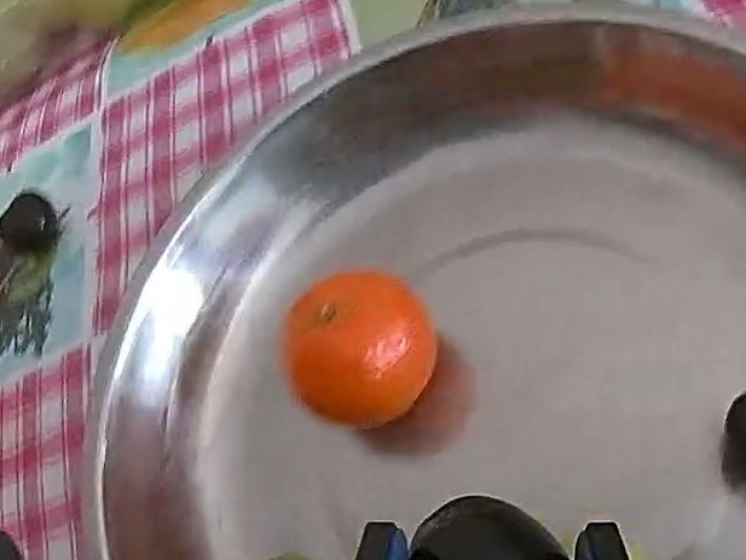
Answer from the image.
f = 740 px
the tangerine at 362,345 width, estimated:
3.9 cm
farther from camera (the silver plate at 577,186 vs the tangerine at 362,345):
the silver plate
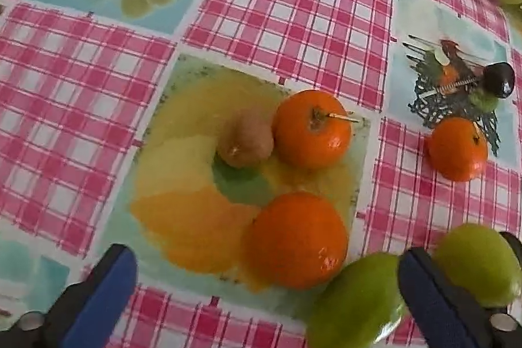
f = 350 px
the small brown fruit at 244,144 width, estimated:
2.4 cm
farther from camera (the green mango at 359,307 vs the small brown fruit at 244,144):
the small brown fruit
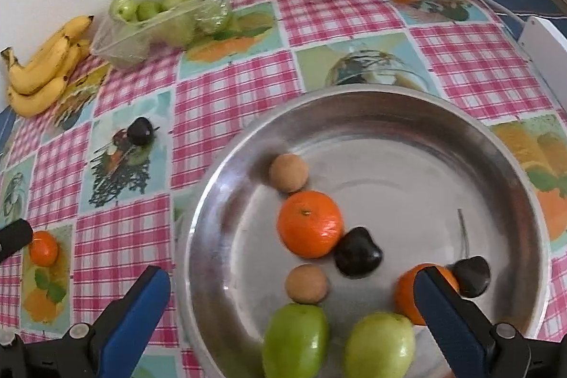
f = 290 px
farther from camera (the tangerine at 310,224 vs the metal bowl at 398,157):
the metal bowl
